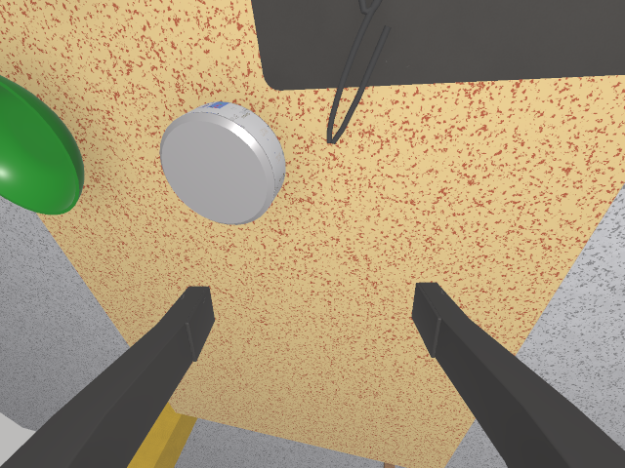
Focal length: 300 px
Please identify which of the bowl located at [36, 154] and the can located at [223, 162] is nearest the camera.
can
From this vantage point, how far off is the spot at pixel [413, 288], in mm? No need to be exact. Number only.
277
closer to camera: the spot at pixel [479, 28] or the spot at pixel [292, 135]?
spot at pixel [479, 28]
Given the spot at pixel [333, 438] and the spot at pixel [288, 450], return the one closer to the camera.
spot at pixel [333, 438]
Estimate, in the real 3D scene, the distance from the spot at pixel [333, 438] to the bowl located at [36, 154]. Answer in mm. No need to be exact. Number only.
570
which one is more distant the spot at pixel [46, 88] or the spot at pixel [99, 298]
spot at pixel [99, 298]
